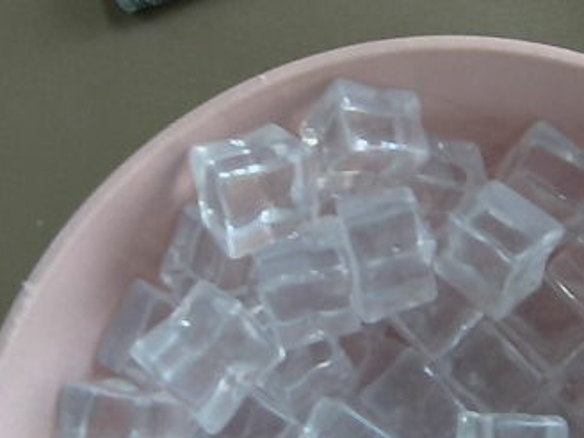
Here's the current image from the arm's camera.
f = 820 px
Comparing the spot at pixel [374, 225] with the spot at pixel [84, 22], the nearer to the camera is the spot at pixel [374, 225].
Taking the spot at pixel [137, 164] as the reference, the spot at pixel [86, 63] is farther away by 125 mm.
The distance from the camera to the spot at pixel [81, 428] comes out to 194 mm.
